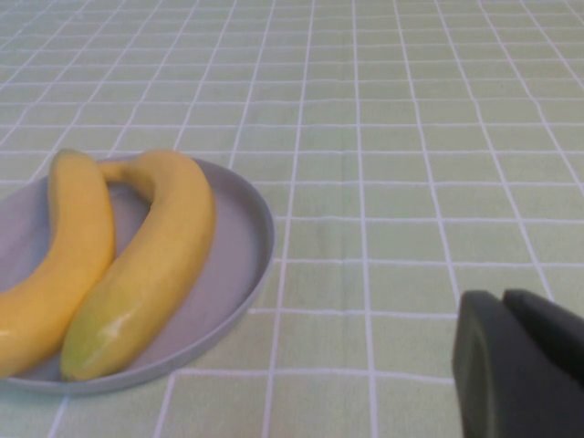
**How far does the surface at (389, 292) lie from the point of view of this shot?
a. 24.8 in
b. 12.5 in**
b. 12.5 in

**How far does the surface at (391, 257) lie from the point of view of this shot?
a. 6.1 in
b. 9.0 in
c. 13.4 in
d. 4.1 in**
c. 13.4 in

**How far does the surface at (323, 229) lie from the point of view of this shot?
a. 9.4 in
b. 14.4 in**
b. 14.4 in

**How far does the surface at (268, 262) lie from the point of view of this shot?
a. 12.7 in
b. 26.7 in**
a. 12.7 in

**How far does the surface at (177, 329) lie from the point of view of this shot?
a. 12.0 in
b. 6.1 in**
a. 12.0 in

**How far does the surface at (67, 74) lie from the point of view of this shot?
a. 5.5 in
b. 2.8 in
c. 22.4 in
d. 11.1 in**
c. 22.4 in

